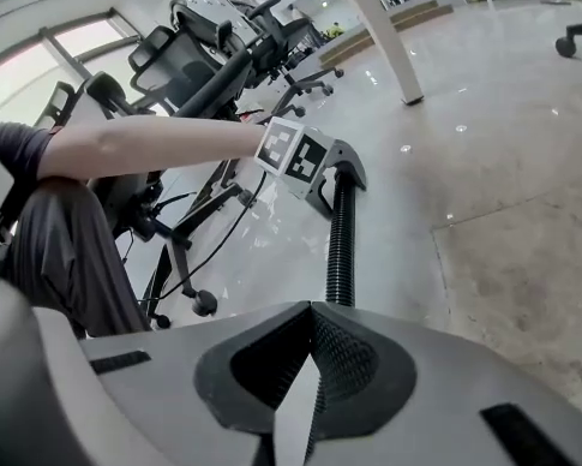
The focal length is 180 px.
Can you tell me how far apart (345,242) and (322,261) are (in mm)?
70

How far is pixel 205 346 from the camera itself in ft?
0.215

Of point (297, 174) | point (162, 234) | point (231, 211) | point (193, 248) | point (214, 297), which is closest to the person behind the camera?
point (297, 174)

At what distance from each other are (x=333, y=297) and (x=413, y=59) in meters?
1.074

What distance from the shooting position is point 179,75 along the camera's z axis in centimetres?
81.6

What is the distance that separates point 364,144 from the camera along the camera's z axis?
416 millimetres

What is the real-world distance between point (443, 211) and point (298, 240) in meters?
0.283

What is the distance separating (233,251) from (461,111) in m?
0.730

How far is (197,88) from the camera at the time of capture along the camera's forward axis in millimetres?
880

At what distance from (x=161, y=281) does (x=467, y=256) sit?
934mm

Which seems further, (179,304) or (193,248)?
(193,248)

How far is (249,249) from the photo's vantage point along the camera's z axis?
1.727 ft

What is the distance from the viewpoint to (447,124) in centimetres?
25.8

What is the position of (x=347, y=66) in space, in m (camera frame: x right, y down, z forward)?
(0.480, -1.524, 1.216)

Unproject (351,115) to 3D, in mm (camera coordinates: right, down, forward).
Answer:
(214, -432, 563)

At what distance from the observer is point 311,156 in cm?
21.4

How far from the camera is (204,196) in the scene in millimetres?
1311

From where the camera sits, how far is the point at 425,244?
209 millimetres

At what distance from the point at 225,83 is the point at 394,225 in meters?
0.805

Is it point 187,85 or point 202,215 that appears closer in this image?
point 202,215

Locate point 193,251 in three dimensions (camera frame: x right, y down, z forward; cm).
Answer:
(-50.9, 10.2, 91.0)

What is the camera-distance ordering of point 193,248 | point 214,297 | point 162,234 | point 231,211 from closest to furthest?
1. point 214,297
2. point 162,234
3. point 231,211
4. point 193,248

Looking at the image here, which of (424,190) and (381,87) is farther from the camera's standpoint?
(381,87)
